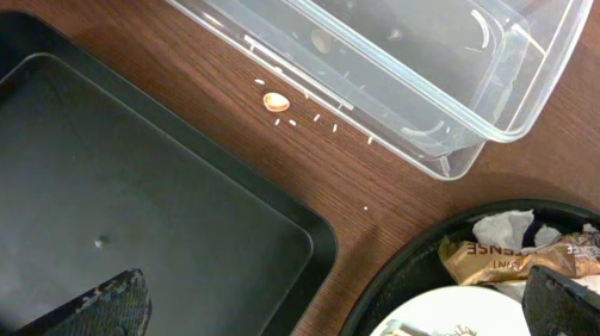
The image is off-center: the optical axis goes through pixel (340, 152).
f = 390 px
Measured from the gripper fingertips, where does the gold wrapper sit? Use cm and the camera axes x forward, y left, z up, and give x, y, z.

[19.0, -18.2, -4.2]

